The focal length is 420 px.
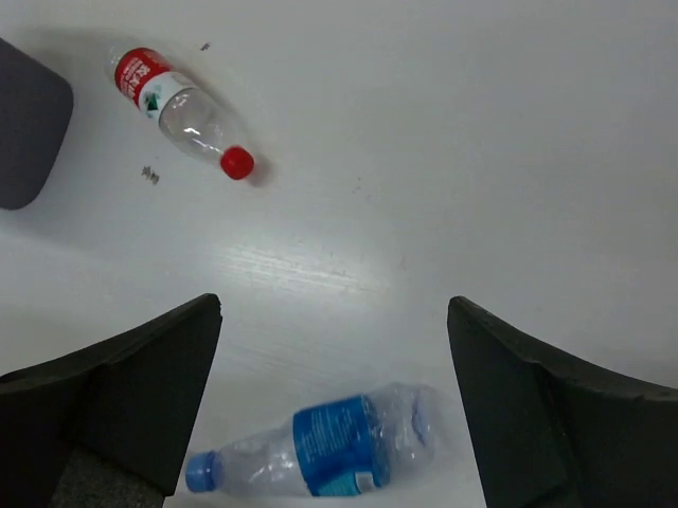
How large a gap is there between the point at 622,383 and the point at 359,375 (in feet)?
1.06

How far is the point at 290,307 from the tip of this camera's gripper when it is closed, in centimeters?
27.1

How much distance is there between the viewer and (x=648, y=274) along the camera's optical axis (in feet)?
1.06

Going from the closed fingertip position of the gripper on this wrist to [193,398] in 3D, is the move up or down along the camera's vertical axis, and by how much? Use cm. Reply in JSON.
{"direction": "down", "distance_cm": 2.6}

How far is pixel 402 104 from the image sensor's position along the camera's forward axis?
410 mm

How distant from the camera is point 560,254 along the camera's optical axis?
0.35m

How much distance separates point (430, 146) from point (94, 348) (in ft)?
1.15

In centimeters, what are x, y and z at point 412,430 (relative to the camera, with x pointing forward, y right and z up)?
(32.7, 5.1, -14.2)

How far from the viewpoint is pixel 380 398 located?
348mm

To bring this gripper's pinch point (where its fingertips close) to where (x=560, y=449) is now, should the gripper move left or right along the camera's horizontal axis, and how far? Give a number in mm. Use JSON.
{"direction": "right", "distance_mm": 42}

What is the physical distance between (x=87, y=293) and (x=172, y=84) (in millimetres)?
268

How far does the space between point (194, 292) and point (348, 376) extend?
7.55 inches

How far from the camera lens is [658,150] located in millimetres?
335

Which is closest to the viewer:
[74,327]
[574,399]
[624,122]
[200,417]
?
[574,399]

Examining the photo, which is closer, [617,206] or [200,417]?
[617,206]

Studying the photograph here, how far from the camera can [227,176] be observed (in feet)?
1.51

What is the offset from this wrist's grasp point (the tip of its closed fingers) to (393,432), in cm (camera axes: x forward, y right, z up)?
(18.1, 4.2, -12.6)

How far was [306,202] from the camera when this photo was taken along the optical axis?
42.5cm

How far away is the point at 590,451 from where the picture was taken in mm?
61

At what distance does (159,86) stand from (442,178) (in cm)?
30.7

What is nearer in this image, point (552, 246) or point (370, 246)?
point (552, 246)

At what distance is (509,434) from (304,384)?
325 millimetres

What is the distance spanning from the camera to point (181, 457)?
0.12 meters

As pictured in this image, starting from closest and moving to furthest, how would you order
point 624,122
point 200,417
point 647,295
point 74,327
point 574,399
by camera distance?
point 574,399, point 647,295, point 624,122, point 200,417, point 74,327

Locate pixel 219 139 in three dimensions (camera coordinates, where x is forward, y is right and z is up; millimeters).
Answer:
(437, -136, 118)

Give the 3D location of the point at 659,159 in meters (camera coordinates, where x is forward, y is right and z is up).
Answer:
(0.334, 0.253, 0.075)
